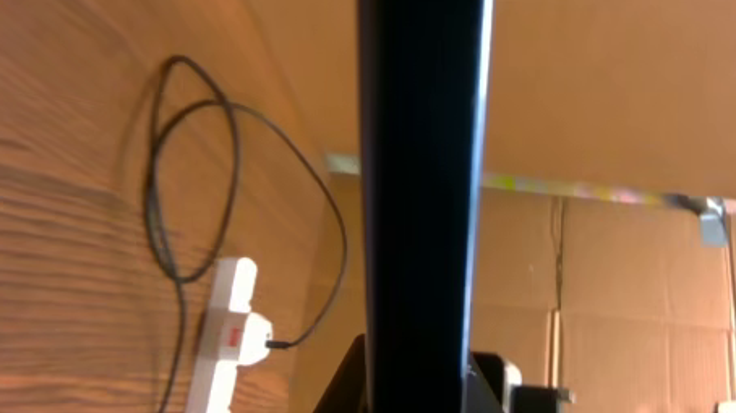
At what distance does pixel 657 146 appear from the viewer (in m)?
0.74

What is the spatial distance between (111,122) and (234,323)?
0.794ft

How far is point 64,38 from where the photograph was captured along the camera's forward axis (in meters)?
0.32

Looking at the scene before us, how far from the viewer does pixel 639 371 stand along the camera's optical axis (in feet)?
2.80

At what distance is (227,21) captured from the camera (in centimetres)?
52.3

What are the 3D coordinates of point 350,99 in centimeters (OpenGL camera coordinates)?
(-2.3, 15.2, -74.7)

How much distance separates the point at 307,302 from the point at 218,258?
400mm

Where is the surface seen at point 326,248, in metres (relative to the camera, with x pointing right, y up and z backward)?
(-0.073, -0.076, -0.986)

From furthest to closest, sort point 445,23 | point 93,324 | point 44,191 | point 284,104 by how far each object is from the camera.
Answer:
1. point 284,104
2. point 93,324
3. point 44,191
4. point 445,23

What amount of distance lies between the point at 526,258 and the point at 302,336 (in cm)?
41.1

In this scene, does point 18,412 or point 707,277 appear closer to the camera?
point 18,412

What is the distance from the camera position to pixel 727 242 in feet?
2.91

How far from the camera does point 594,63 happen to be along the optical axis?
58.3 centimetres

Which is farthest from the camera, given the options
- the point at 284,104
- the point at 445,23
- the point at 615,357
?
the point at 615,357

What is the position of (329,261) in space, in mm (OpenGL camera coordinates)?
(-66, -99, -977)

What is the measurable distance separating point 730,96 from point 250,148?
1.905 feet

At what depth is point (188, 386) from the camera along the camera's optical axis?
1.752 feet

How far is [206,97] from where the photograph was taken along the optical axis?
502mm

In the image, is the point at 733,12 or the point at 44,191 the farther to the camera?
the point at 733,12

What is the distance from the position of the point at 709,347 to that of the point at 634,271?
0.556ft

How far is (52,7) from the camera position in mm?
309

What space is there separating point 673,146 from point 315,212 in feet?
1.93

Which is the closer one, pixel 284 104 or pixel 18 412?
pixel 18 412
